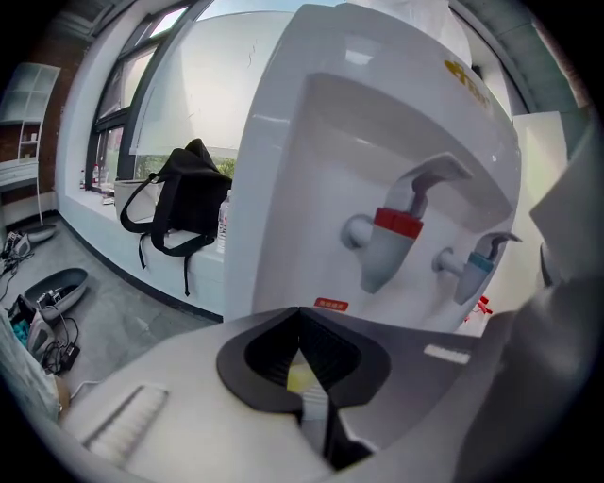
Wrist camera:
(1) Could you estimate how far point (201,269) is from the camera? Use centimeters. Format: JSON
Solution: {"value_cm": 51.1}
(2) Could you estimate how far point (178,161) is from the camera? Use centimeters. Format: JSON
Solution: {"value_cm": 38.9}
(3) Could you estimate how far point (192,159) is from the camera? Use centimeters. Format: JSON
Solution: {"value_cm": 42.7}
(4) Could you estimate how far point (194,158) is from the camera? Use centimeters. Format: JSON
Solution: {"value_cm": 43.8}
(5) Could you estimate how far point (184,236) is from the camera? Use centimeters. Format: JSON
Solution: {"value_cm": 54.8}
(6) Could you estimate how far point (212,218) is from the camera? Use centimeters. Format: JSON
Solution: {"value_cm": 58.6}
